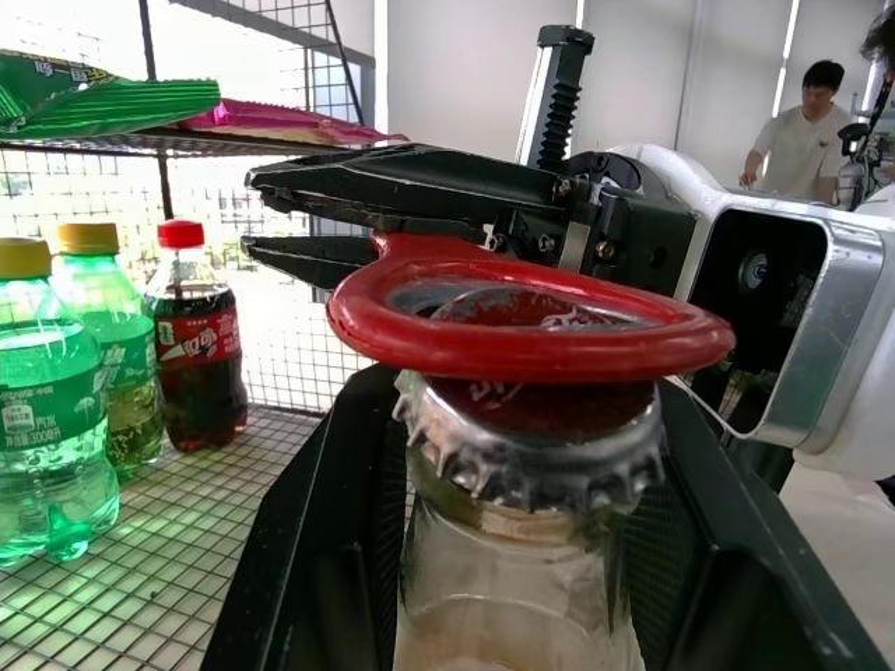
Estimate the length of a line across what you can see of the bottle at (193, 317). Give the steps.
Physical span ~ 15.6 cm
Edges: (180, 220), (211, 446)
Apparent span = sqrt((211 - 180)**2 + (446 - 220)**2) = 228 px
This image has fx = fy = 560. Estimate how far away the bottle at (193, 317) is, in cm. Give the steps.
Distance = focal length * physical span / apparent span = 560 * 15.6 / 228 = 38.3 cm
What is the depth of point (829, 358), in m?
0.094
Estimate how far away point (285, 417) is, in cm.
44.0
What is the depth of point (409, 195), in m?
0.108
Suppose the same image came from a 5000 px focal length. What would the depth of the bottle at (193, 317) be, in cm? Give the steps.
Distance = focal length * physical span / apparent span = 5000 * 15.6 / 228 = 342.1 cm
